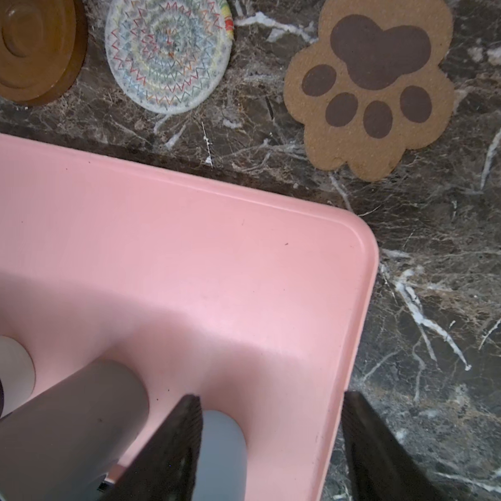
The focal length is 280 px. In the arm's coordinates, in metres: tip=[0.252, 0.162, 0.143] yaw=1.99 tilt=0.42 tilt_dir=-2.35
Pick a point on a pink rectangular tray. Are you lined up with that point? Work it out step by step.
Pink rectangular tray: pixel (204, 280)
Spot straight below the gripper: (299, 303)
Gap right in the image ~ -0.080 m
Gap up in the image ~ 0.015 m
Image right, in the arm's axes = (cos(yaw), sin(yaw)) = (cos(1.99), sin(1.99)) = (-0.407, 0.913)
Image up, in the arm's axes = (-sin(yaw), cos(yaw)) = (-0.913, -0.407)
Move = gap right * image right + gap up * image up = -0.080 * (-0.407, 0.913) + 0.015 * (-0.913, -0.407) = (0.019, -0.079) m
Goal = tip + move = (0.252, 0.162) + (0.019, -0.079) = (0.271, 0.083) m
Length of the move = sqrt(0.019**2 + (-0.079)**2) = 0.081 m
Lined up (within 0.02 m)? 0.081 >= 0.02, so no
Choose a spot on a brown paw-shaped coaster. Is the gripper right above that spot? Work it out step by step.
Brown paw-shaped coaster: pixel (368, 91)
Spot straight below the gripper: (299, 303)
Gap right in the image ~ 0.047 m
Gap up in the image ~ 0.148 m
Image right, in the arm's axes = (cos(yaw), sin(yaw)) = (cos(1.99), sin(1.99)) = (-0.407, 0.913)
Image up, in the arm's axes = (-sin(yaw), cos(yaw)) = (-0.913, -0.407)
Move = gap right * image right + gap up * image up = 0.047 * (-0.407, 0.913) + 0.148 * (-0.913, -0.407) = (-0.154, -0.017) m
Goal = tip + move = (0.252, 0.162) + (-0.154, -0.017) = (0.098, 0.145) m
Length of the move = sqrt((-0.154)**2 + (-0.017)**2) = 0.155 m
Lined up (within 0.02 m)? 0.155 >= 0.02, so no
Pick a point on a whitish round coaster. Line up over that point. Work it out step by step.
Whitish round coaster: pixel (168, 40)
Spot straight below the gripper: (299, 303)
Gap right in the image ~ -0.103 m
Gap up in the image ~ 0.191 m
Image right, in the arm's axes = (cos(yaw), sin(yaw)) = (cos(1.99), sin(1.99)) = (-0.407, 0.913)
Image up, in the arm's axes = (-sin(yaw), cos(yaw)) = (-0.913, -0.407)
Move = gap right * image right + gap up * image up = -0.103 * (-0.407, 0.913) + 0.191 * (-0.913, -0.407) = (-0.132, -0.172) m
Goal = tip + move = (0.252, 0.162) + (-0.132, -0.172) = (0.120, -0.010) m
Length of the move = sqrt((-0.132)**2 + (-0.172)**2) = 0.217 m
Lined up already (within 0.02 m)? 0.217 >= 0.02, so no
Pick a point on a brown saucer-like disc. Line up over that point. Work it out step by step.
Brown saucer-like disc: pixel (23, 37)
Spot straight below the gripper: (299, 303)
Gap right in the image ~ -0.234 m
Gap up in the image ~ 0.203 m
Image right, in the arm's axes = (cos(yaw), sin(yaw)) = (cos(1.99), sin(1.99)) = (-0.407, 0.913)
Image up, in the arm's axes = (-sin(yaw), cos(yaw)) = (-0.913, -0.407)
Move = gap right * image right + gap up * image up = -0.234 * (-0.407, 0.913) + 0.203 * (-0.913, -0.407) = (-0.090, -0.296) m
Goal = tip + move = (0.252, 0.162) + (-0.090, -0.296) = (0.162, -0.134) m
Length of the move = sqrt((-0.090)**2 + (-0.296)**2) = 0.309 m
Lined up already (within 0.02 m)? 0.309 >= 0.02, so no
